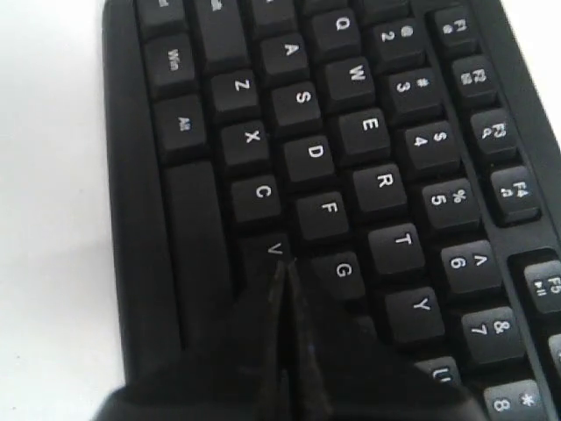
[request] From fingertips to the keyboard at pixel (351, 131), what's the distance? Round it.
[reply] 6 centimetres
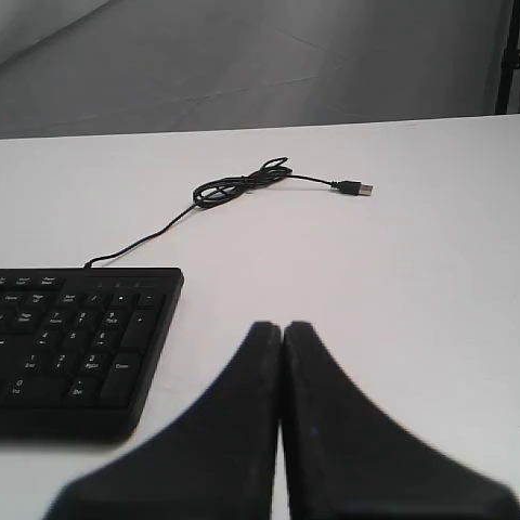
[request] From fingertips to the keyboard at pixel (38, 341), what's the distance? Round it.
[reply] 25 centimetres
